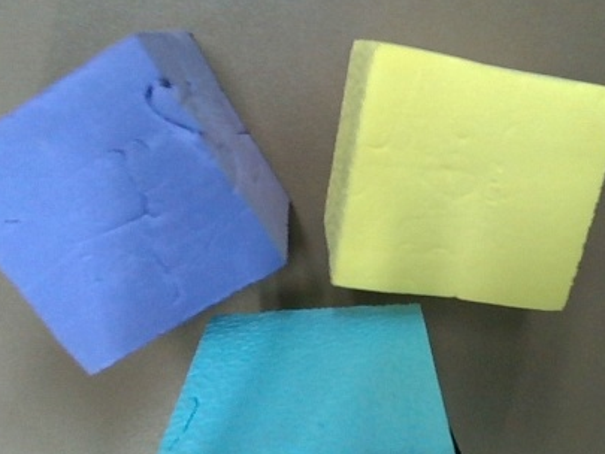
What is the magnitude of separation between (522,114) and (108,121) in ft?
0.30

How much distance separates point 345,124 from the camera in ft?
0.53

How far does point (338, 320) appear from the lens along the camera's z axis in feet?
0.51

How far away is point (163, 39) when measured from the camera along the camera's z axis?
0.475 ft

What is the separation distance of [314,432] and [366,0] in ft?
0.42

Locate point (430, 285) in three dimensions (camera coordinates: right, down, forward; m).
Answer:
(0.033, 0.015, 0.144)

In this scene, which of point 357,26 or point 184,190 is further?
point 357,26

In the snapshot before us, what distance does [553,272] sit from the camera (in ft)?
0.47

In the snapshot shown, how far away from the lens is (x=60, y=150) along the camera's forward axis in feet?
0.43

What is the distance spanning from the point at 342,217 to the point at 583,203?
0.195 feet

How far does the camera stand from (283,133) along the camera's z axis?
18.9 centimetres

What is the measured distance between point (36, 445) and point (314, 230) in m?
0.13

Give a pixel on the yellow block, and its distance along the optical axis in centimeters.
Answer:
(475, 170), 13.4 centimeters

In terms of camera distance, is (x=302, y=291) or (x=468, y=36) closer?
(x=468, y=36)

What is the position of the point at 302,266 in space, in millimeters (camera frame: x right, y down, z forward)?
(0, 14, 203)

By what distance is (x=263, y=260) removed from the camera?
0.457ft

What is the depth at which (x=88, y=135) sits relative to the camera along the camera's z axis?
0.429 ft

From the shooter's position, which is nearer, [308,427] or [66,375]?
[308,427]

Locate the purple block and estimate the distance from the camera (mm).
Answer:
[108,208], 136 mm
